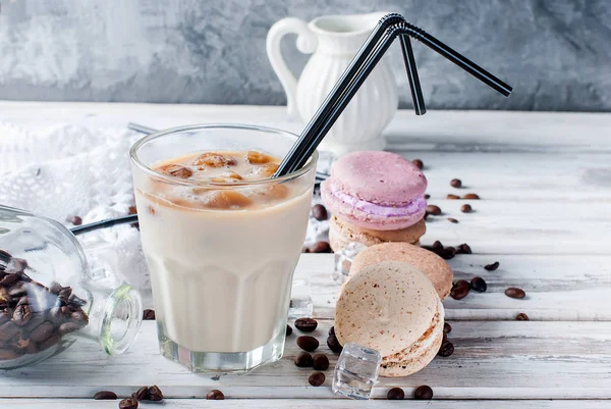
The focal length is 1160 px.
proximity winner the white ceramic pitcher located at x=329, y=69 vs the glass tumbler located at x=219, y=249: the glass tumbler
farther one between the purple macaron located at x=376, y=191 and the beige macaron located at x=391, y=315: the purple macaron
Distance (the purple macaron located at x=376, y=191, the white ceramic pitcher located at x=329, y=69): 149 mm
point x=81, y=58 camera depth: 759 mm
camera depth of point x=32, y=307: 438 mm
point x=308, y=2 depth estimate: 739 mm
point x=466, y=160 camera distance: 677 mm
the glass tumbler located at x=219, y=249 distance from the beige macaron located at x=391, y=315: 76 mm
